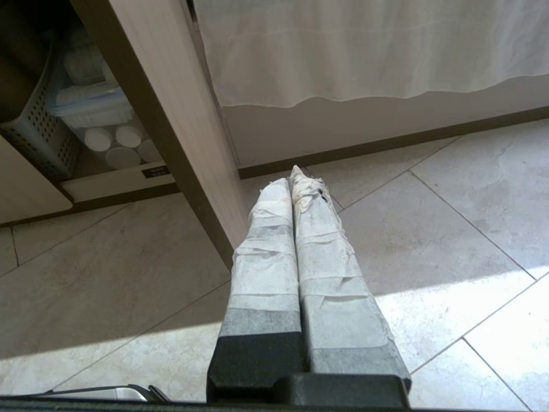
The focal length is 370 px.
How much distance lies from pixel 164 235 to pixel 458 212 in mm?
673

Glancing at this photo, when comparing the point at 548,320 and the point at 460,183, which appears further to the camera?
the point at 460,183

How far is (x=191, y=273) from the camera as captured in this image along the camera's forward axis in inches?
32.26

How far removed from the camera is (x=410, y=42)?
2.176 ft

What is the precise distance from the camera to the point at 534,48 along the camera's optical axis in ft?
2.35

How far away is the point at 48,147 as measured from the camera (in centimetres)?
84.7

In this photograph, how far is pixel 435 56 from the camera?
694 millimetres

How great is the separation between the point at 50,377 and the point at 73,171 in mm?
487

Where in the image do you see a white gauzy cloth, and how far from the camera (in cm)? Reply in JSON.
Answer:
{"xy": [380, 52], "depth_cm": 67.4}

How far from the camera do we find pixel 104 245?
0.90 metres

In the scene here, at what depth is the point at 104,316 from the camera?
0.79 meters

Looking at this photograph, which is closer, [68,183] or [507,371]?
[507,371]

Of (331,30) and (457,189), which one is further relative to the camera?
(457,189)

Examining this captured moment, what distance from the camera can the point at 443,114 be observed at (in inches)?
33.39

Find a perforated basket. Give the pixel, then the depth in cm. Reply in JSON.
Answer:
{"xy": [47, 142], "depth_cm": 84.1}

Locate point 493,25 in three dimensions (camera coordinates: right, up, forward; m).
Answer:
(0.383, 0.316, 0.658)

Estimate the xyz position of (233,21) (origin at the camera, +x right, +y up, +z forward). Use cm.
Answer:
(-6.8, 30.3, 60.7)

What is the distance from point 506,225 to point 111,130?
87.5 cm

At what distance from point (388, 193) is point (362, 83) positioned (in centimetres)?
27.3
